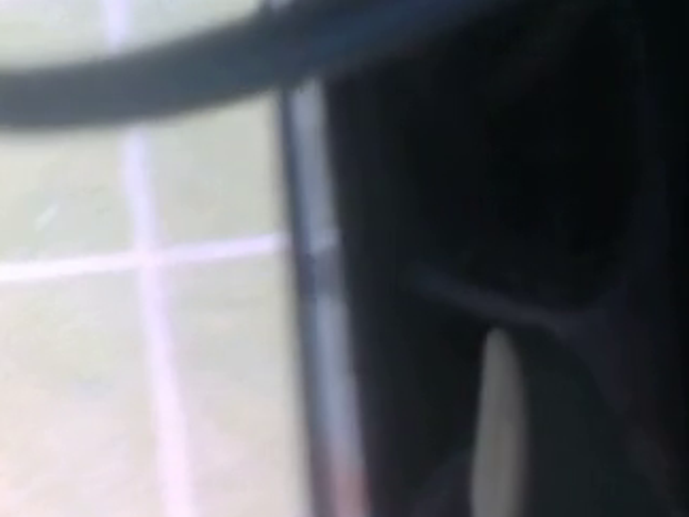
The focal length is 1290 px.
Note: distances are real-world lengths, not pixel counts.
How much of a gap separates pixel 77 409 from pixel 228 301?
31 mm

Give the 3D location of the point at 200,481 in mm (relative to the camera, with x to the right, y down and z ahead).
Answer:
(-24, 37, 215)

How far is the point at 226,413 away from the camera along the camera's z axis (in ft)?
0.706

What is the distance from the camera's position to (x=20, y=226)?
210 millimetres

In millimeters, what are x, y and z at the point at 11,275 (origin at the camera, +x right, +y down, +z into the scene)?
(-55, 3, 210)

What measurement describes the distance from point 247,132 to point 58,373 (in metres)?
0.051

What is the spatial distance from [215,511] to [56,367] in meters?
0.036

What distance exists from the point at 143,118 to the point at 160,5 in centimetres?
1.9

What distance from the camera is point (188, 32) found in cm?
21.2

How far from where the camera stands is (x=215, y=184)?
0.703 feet

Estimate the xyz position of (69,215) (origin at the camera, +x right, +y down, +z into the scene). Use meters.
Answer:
(-0.046, -0.007, 0.211)

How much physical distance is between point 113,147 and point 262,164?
2.5cm

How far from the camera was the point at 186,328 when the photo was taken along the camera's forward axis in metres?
0.214

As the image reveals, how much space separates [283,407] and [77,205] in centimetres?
4.8

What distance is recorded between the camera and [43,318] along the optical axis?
211mm

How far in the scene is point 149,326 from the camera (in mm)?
213

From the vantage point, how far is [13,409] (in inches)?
8.31

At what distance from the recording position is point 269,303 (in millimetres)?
216
